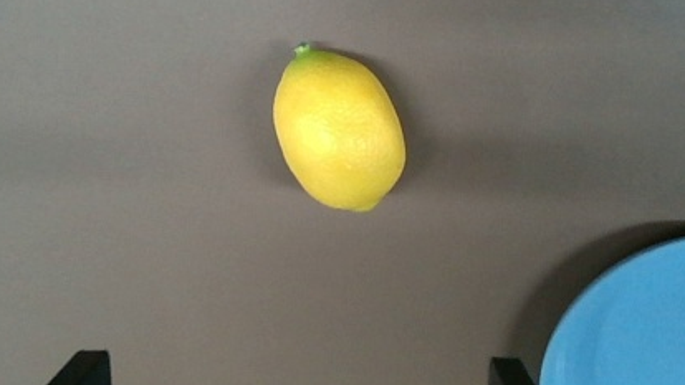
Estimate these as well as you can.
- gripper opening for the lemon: 3 in.
